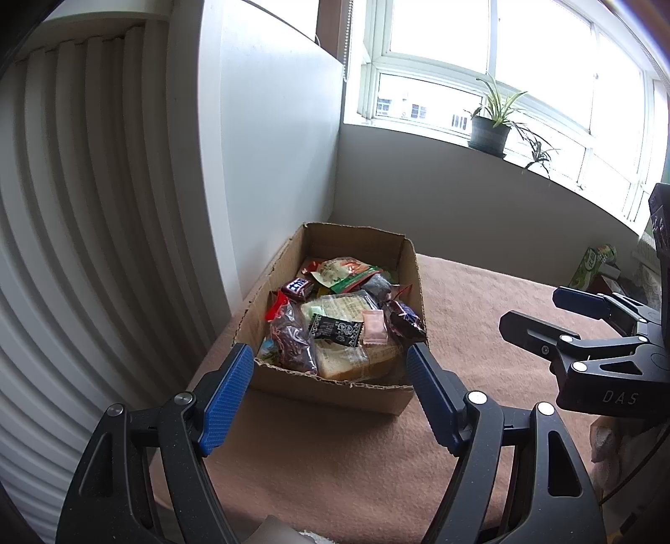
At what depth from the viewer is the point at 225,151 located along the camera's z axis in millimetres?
229

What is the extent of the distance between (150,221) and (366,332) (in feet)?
0.903

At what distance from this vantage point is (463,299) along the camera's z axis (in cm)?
36.3

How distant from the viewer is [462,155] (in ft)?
2.182

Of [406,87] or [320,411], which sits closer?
[320,411]

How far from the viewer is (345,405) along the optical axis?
210mm

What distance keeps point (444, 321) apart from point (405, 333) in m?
0.132

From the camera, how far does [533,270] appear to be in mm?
804

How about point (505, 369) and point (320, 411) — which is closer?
point (320, 411)

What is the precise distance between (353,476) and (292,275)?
0.871 feet

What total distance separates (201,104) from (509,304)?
1.621ft

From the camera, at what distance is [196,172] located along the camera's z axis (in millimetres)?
196

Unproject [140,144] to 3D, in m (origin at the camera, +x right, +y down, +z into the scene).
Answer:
(-0.199, -0.141, 0.189)

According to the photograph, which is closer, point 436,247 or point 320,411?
point 320,411

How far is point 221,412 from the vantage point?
0.244 feet

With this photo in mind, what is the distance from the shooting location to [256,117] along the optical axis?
26.7 centimetres

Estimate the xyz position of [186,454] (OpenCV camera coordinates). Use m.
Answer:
(-0.038, 0.046, 0.048)

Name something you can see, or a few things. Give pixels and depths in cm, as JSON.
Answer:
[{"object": "open brown cardboard box", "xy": [335, 387], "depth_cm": 18.6}, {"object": "black sachet", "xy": [335, 329], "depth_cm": 23.5}, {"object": "pale pink sachet", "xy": [373, 329], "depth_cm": 23.8}]
